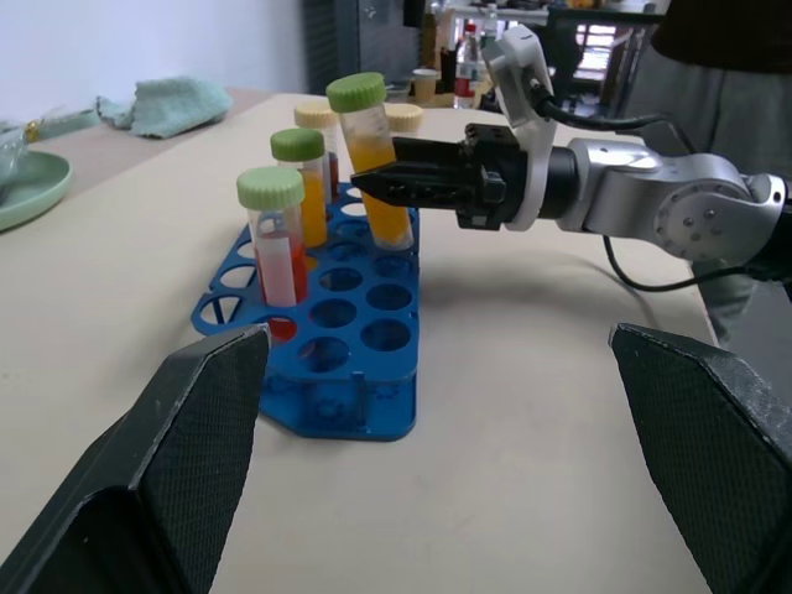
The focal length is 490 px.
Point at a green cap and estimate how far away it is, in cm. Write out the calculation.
Pixel: (359, 92)
Edges: (327, 99), (384, 85)
Apparent span = sqrt((384 - 327)^2 + (99 - 85)^2) = 59 px
Physical span ≈ 3.1 cm
Depth = focal length * physical span / apparent span = 490 * 3.1 / 59 = 25.7 cm
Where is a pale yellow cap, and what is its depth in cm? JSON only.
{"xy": [314, 114], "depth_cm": 35.8}
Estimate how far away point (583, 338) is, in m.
0.327
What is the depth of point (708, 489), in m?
0.071
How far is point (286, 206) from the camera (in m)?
0.247
